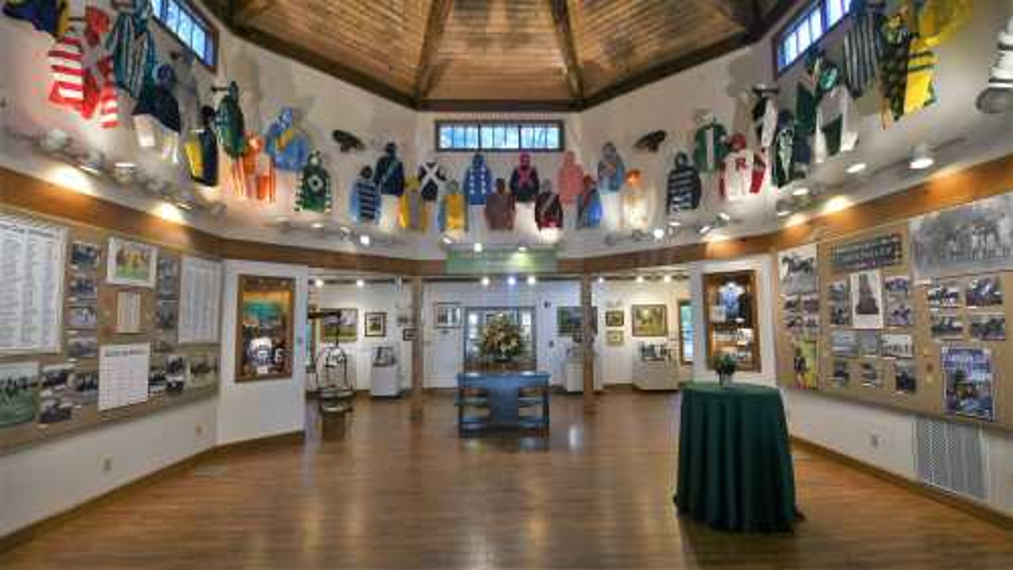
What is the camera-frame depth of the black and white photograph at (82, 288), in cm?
405.1
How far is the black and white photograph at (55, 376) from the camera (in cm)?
378.9
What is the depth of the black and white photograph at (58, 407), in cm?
376.8
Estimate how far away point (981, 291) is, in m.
3.668
